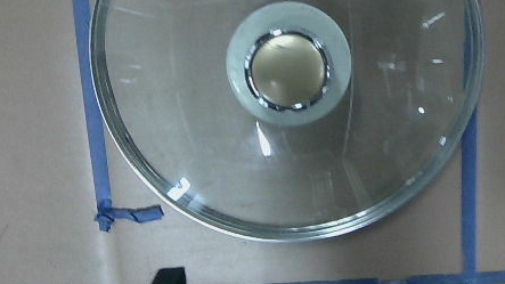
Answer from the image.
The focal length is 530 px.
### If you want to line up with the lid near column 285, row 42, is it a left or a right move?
left

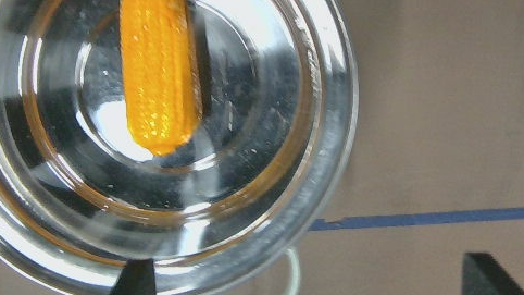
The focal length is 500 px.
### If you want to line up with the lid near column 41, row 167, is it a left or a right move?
left

